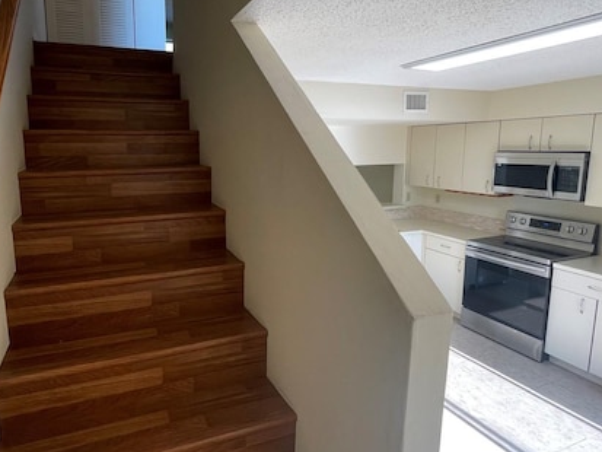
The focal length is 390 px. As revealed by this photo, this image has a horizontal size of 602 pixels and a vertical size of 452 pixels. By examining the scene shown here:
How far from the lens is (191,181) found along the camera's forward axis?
201 centimetres

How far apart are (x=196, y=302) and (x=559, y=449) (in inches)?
99.5

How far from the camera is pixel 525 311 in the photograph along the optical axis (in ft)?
12.8

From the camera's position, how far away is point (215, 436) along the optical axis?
1.30 m

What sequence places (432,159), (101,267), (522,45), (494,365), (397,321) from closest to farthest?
(397,321)
(101,267)
(522,45)
(494,365)
(432,159)

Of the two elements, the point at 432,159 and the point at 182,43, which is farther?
the point at 432,159

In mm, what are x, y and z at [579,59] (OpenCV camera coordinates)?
(1735, -1084, 2775)

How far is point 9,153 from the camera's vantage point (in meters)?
1.44

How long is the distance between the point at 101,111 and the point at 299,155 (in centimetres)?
148

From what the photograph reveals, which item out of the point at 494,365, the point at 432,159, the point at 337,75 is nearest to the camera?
the point at 337,75

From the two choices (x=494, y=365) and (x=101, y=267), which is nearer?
(x=101, y=267)

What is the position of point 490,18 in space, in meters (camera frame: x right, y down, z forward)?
(0.80, -0.91, 1.80)

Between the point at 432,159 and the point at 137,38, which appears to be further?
the point at 432,159

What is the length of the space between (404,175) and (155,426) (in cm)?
433

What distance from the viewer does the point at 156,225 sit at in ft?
5.62

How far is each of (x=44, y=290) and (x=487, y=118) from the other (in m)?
4.26

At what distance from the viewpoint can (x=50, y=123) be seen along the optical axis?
1951 millimetres

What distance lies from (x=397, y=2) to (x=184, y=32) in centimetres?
139

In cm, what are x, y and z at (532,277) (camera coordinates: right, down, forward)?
(193, 42, 380)

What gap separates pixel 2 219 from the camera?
1.27m

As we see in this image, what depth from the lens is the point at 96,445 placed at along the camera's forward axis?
1.22m

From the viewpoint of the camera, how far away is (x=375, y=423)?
107cm

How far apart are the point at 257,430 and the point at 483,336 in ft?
11.4
